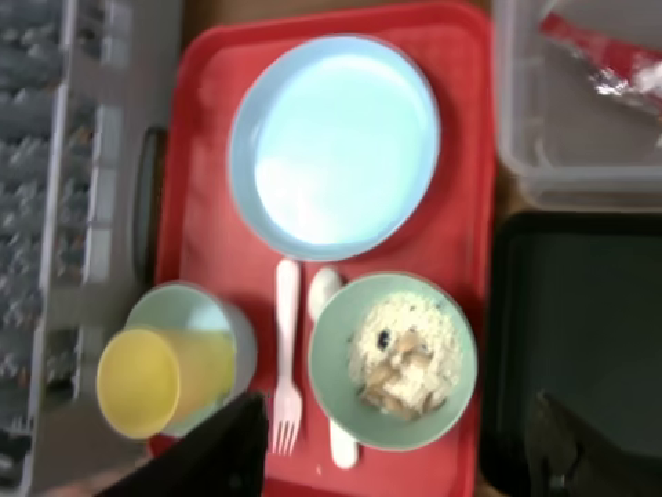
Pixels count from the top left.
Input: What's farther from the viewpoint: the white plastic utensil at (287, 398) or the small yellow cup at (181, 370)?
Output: the white plastic utensil
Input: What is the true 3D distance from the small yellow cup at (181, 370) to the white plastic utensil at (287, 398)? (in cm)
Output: 9.4 cm
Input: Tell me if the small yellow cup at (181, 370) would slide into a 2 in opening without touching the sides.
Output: no
